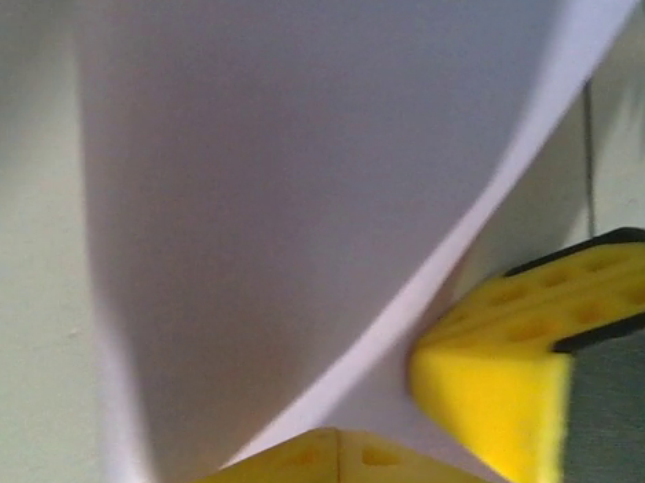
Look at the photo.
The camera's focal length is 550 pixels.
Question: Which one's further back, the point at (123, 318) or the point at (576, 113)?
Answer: point at (576, 113)

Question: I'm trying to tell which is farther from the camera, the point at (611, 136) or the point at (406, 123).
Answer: point at (611, 136)

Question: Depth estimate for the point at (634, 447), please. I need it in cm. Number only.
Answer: 10.4

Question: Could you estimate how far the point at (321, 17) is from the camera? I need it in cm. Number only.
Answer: 10.7

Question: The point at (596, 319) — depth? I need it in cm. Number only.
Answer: 10.8

